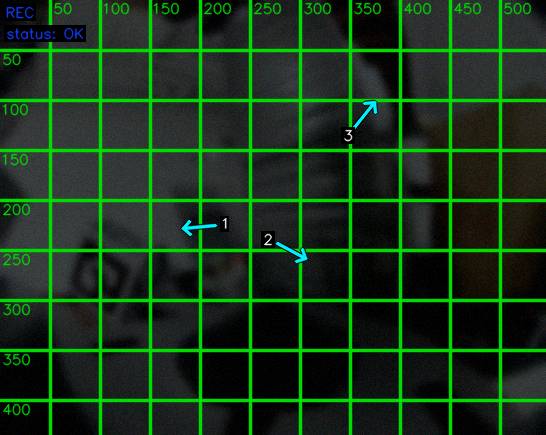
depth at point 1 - 1421 millimeters
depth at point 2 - 488 millimeters
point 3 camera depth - 305 millimeters
